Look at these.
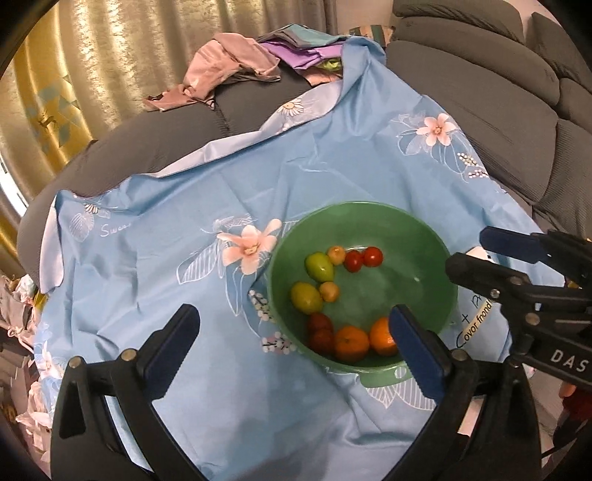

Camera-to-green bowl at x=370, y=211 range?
Roughly 283 millimetres
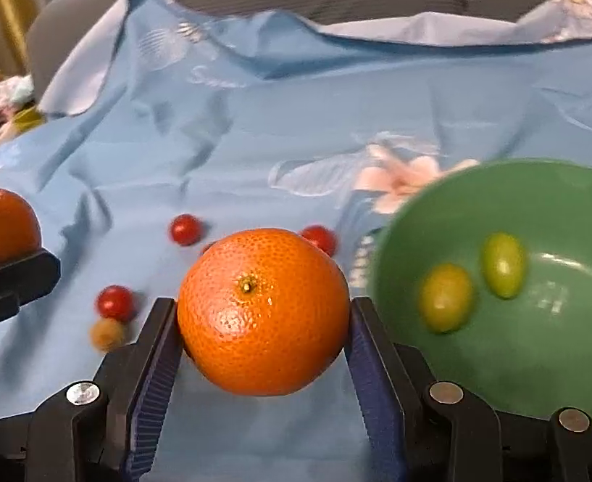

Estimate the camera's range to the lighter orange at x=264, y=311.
Roughly 98 millimetres
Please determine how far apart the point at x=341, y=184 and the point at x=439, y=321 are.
Roughly 158 millimetres
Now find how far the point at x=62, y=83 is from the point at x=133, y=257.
Roughly 461 millimetres
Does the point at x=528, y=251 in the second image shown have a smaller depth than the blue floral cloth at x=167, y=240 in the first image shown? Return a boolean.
True
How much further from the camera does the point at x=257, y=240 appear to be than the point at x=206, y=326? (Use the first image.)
Roughly 62 millimetres
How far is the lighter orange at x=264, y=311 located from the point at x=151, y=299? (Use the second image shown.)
Roughly 271 millimetres
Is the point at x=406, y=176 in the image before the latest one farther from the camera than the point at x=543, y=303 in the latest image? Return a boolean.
True
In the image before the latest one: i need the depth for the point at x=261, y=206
Roughly 401 millimetres
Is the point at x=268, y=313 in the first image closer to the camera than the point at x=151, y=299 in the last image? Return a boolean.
True
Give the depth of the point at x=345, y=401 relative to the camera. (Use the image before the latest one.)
Roughly 179 millimetres
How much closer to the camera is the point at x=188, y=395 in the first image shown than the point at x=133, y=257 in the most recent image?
169 millimetres
